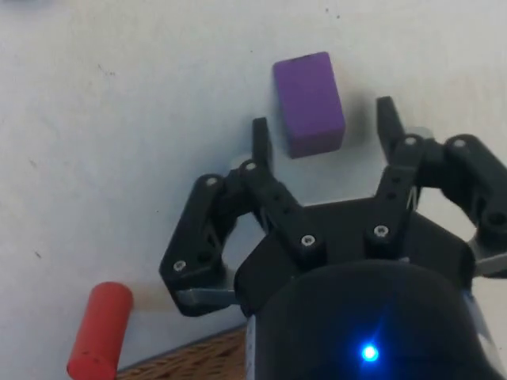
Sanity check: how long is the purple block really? 2.1 inches
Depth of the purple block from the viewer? 9.4 inches
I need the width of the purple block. 1.1 inches
